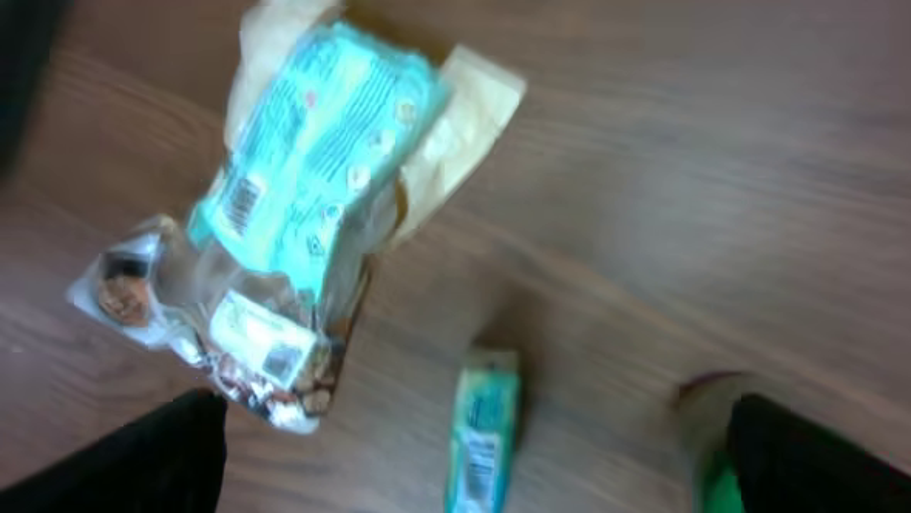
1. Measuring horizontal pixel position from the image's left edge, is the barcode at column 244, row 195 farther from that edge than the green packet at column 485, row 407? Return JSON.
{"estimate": "no"}
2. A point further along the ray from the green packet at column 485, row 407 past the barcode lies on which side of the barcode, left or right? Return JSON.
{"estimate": "left"}
